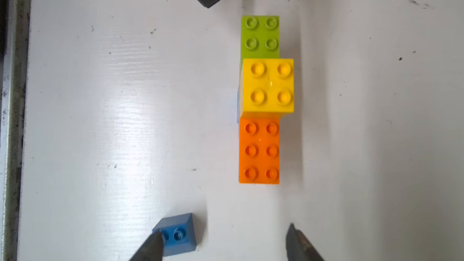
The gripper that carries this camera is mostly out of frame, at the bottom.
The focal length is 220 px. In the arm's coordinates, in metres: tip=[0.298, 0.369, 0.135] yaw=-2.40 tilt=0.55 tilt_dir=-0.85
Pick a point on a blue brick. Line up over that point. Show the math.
Blue brick: at (175, 227)
Going straight down, the gripper lands at: (218, 188)
Error right in the image ≈ -0.040 m
Error up in the image ≈ -0.027 m
Image right, in the arm's axes = (cos(yaw), sin(yaw)) = (cos(-2.40), sin(-2.40)) = (-0.737, -0.675)
Image up, in the arm's axes = (-sin(yaw), cos(yaw)) = (0.675, -0.737)
Move = error right × image right + error up × image up = -0.040 × (-0.737, -0.675) + (-0.027) × (0.675, -0.737) = (0.011, 0.047) m
Goal = tip + move = (0.298, 0.369) + (0.011, 0.047) = (0.309, 0.416) m
Distance to move = √(0.011² + 0.047²) = 0.048 m
Lined up already (within 0.02 m)? 0.048 ≥ 0.02, so no
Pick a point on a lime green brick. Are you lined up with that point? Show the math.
Lime green brick: at (260, 42)
Going straight down, the gripper lands at: (218, 188)
Error right in the image ≈ 0.033 m
Error up in the image ≈ 0.122 m
Image right, in the arm's axes = (cos(yaw), sin(yaw)) = (cos(-2.40), sin(-2.40)) = (-0.737, -0.675)
Image up, in the arm's axes = (-sin(yaw), cos(yaw)) = (0.675, -0.737)
Move = error right × image right + error up × image up = 0.033 × (-0.737, -0.675) + 0.122 × (0.675, -0.737) = (0.058, -0.112) m
Goal = tip + move = (0.298, 0.369) + (0.058, -0.112) = (0.356, 0.257) m
Distance to move = √(0.058² + (-0.112)²) = 0.126 m
Lined up (within 0.02 m)? 0.126 ≥ 0.02, so no
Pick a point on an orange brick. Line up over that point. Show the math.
Orange brick: at (260, 130)
Going straight down, the gripper lands at: (218, 188)
Error right in the image ≈ 0.032 m
Error up in the image ≈ 0.054 m
Image right, in the arm's axes = (cos(yaw), sin(yaw)) = (cos(-2.40), sin(-2.40)) = (-0.737, -0.675)
Image up, in the arm's axes = (-sin(yaw), cos(yaw)) = (0.675, -0.737)
Move = error right × image right + error up × image up = 0.032 × (-0.737, -0.675) + 0.054 × (0.675, -0.737) = (0.013, -0.061) m
Goal = tip + move = (0.298, 0.369) + (0.013, -0.061) = (0.311, 0.308) m
Distance to move = √(0.013² + (-0.061)²) = 0.062 m
Lined up already (within 0.02 m)? 0.062 ≥ 0.02, so no
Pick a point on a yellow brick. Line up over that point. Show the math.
Yellow brick: at (266, 75)
Going straight down, the gripper lands at: (218, 188)
Error right in the image ≈ 0.029 m
Error up in the image ≈ 0.083 m
Image right, in the arm's axes = (cos(yaw), sin(yaw)) = (cos(-2.40), sin(-2.40)) = (-0.737, -0.675)
Image up, in the arm's axes = (-sin(yaw), cos(yaw)) = (0.675, -0.737)
Move = error right × image right + error up × image up = 0.029 × (-0.737, -0.675) + 0.083 × (0.675, -0.737) = (0.035, -0.081) m
Goal = tip + move = (0.298, 0.369) + (0.035, -0.081) = (0.333, 0.288) m
Distance to move = √(0.035² + (-0.081)²) = 0.088 m
Lined up already (within 0.02 m)? 0.088 ≥ 0.02, so no
